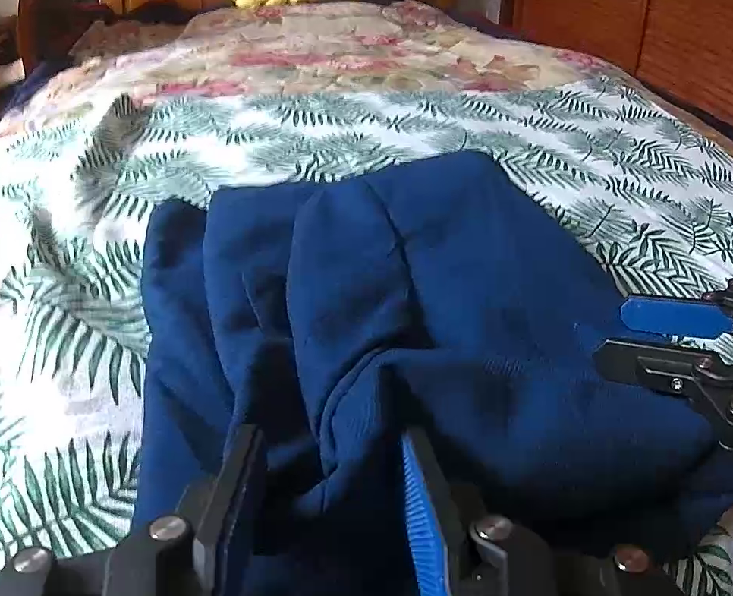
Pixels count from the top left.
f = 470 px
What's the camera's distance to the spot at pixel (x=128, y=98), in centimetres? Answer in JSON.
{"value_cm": 57.8}
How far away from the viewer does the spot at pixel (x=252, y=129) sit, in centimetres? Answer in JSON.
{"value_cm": 54.0}
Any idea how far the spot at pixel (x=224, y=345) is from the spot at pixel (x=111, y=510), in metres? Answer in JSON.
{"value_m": 0.086}
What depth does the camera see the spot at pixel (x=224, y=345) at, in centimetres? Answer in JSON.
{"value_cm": 19.0}
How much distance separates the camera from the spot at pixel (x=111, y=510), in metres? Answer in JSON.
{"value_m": 0.155}
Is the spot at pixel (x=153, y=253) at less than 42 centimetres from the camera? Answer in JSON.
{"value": true}
